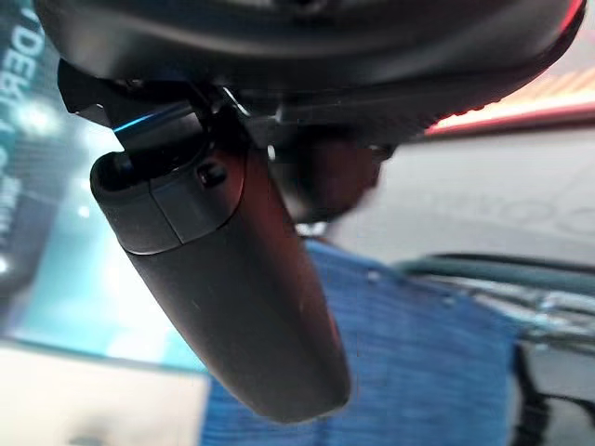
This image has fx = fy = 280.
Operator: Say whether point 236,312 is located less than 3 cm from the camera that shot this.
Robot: No.
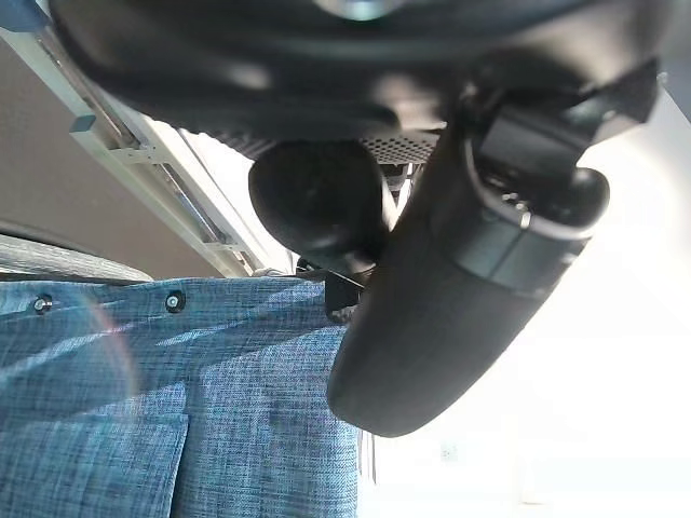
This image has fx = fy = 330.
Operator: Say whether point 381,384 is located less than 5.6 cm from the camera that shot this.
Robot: No.
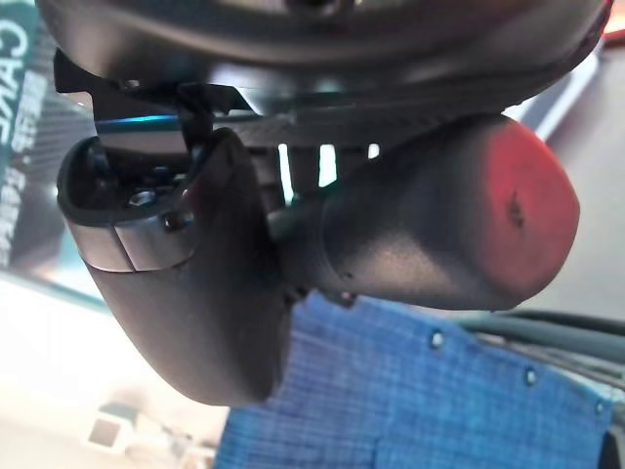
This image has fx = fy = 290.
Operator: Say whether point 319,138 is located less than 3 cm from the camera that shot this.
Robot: No.
